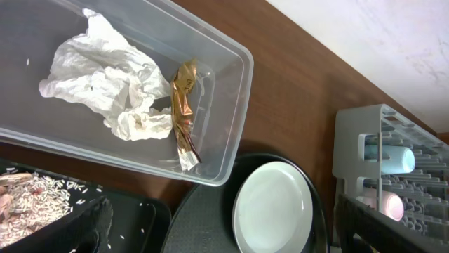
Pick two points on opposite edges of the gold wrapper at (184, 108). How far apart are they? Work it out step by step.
Actual span: about 15.2 cm
Edges: (183, 64), (187, 169)
Span in the image = sqrt((187 - 183)^2 + (169 - 64)^2) = 105 px
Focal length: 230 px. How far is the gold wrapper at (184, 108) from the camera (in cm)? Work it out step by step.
Distance from the camera = focal length * actual span / span in the image = 230 * 15.2 / 105 = 33.3 cm
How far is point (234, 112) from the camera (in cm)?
29.8
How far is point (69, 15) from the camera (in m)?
0.29
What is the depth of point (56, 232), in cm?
6.5
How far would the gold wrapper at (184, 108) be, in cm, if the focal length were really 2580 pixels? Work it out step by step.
Distance from the camera = focal length * actual span / span in the image = 2580 * 15.2 / 105 = 373.5 cm
